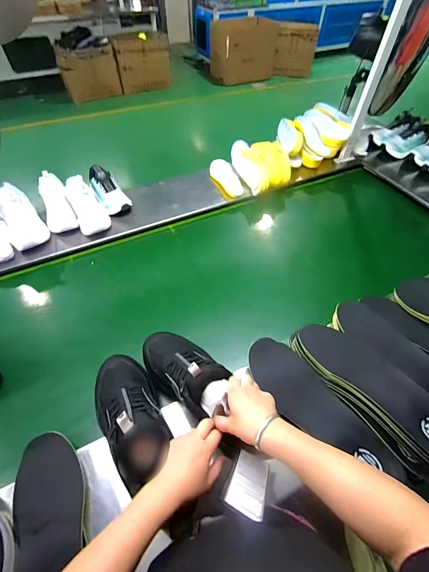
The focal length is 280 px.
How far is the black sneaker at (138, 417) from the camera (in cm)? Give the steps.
Edges: (106, 359), (155, 475)
Actual size across the line of sight ≈ 21.8 cm
Size in the image = √((155 − 106)² + (475 − 359)²) = 126 px
Depth = focal length × actual size / size in the image = 280 × 21.8 / 126 = 48.4 cm
